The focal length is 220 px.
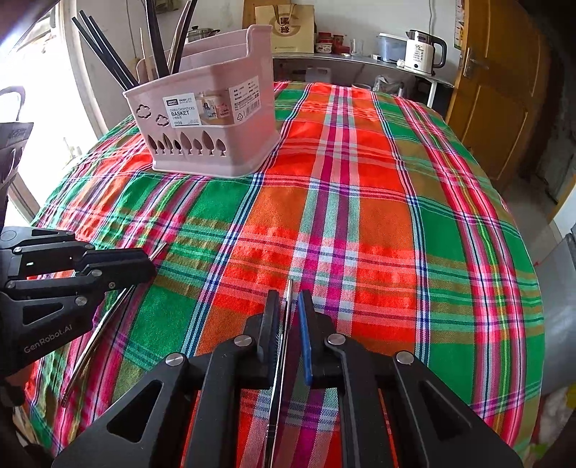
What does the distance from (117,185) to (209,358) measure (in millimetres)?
257

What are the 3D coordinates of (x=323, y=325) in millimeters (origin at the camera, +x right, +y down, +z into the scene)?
(16, 37, 91)

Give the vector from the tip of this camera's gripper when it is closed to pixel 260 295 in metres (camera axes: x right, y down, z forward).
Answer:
(-0.017, -0.004, 0.001)

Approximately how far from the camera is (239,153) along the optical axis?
0.19m

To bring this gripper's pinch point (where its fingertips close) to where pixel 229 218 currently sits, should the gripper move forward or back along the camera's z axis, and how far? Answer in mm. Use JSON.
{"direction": "forward", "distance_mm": 40}

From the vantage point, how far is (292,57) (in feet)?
2.52

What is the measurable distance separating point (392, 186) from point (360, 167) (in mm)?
37

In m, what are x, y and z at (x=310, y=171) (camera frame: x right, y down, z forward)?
(0.022, -0.064, 0.195)

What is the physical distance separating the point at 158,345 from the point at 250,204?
0.13m

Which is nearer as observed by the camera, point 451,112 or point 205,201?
point 205,201

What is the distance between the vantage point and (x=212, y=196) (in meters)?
0.18

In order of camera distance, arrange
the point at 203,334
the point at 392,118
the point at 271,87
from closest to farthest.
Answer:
1. the point at 203,334
2. the point at 271,87
3. the point at 392,118

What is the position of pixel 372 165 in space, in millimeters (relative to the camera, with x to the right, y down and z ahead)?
(85, -75, 200)

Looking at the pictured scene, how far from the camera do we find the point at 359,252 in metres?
0.14

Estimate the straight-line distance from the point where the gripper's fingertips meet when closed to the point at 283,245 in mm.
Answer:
40

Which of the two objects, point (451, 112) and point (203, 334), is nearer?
point (203, 334)

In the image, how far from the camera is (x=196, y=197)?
7.29 inches

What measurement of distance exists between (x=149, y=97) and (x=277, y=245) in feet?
0.61

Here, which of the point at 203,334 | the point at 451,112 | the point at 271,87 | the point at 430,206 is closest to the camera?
the point at 203,334

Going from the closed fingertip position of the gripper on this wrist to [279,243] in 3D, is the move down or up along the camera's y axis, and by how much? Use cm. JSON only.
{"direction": "up", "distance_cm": 3.5}

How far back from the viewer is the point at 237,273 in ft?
0.46

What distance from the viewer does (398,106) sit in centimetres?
33.1

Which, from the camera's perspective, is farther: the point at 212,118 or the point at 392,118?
the point at 392,118

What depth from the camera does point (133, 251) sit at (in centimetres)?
13.2

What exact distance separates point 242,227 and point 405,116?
0.35 metres

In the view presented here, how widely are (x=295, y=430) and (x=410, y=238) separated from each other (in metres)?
0.15

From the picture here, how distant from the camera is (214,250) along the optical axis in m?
0.15
